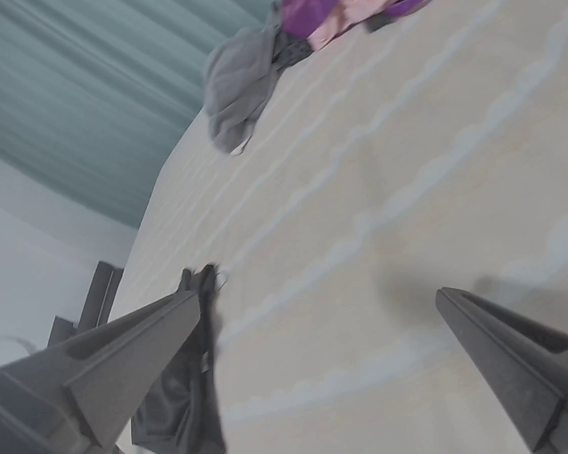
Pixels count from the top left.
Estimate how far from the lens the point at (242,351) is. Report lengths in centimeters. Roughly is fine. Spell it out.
Twenty-three centimetres.
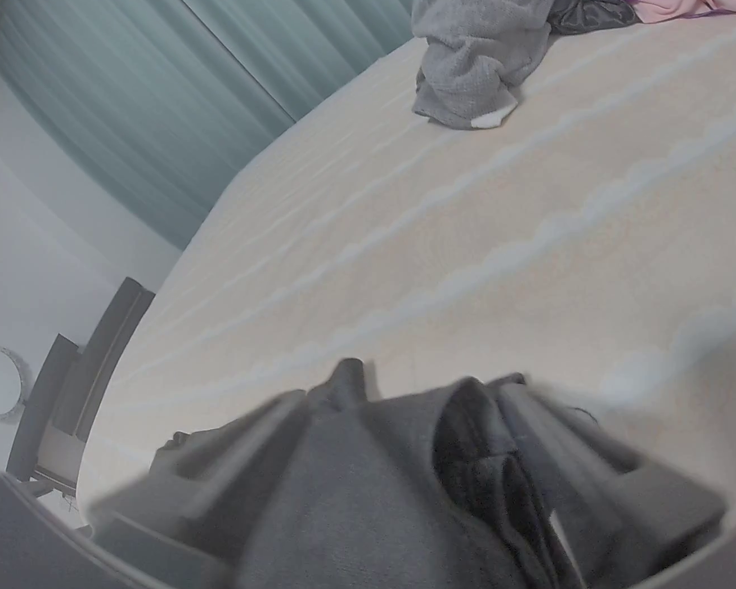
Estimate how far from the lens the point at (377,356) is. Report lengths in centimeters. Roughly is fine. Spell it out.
Sixteen centimetres.
